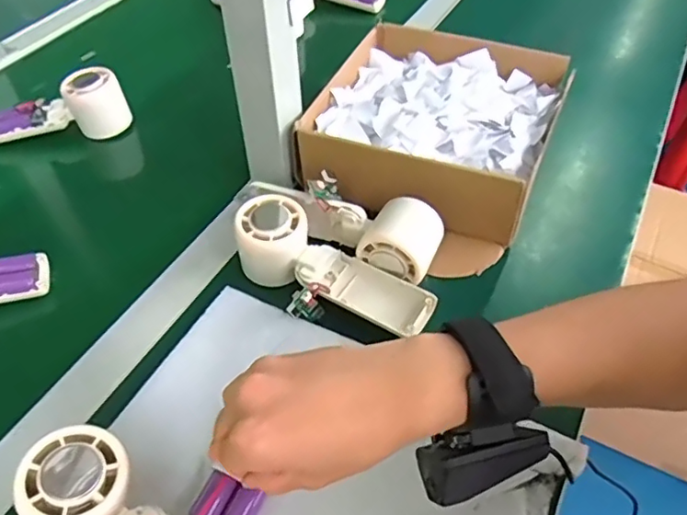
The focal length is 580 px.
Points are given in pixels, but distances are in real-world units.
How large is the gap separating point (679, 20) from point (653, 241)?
0.413 meters

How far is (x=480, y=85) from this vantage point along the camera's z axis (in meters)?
0.558

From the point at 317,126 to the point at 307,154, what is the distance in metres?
0.031

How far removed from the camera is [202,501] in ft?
1.132

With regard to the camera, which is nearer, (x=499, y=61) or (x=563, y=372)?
(x=563, y=372)

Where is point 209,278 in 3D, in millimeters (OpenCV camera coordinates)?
(-114, 18, 490)

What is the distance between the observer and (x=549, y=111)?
52.6 cm

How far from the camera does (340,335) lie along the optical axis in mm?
423

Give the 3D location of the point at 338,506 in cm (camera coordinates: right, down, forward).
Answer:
(-0.3, 14.9, 34.6)

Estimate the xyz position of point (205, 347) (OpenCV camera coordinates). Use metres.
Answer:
(-0.102, 0.066, 0.424)

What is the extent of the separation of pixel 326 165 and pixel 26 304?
27.8cm

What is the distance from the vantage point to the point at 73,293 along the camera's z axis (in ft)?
2.976

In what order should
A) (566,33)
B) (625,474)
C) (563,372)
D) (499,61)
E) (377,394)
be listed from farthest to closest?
(566,33)
(625,474)
(499,61)
(563,372)
(377,394)

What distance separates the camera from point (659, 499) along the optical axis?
1035 millimetres

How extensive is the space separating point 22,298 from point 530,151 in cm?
43.7

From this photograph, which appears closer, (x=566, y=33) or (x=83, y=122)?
(x=83, y=122)

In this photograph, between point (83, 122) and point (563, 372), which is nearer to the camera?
point (563, 372)

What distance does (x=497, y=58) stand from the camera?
584mm

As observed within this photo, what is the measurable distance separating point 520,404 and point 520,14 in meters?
1.207

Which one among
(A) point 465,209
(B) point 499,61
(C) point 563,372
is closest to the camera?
(C) point 563,372

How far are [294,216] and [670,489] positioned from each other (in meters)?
0.971

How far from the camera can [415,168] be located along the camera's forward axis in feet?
1.540

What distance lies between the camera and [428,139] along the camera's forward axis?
50.5 centimetres
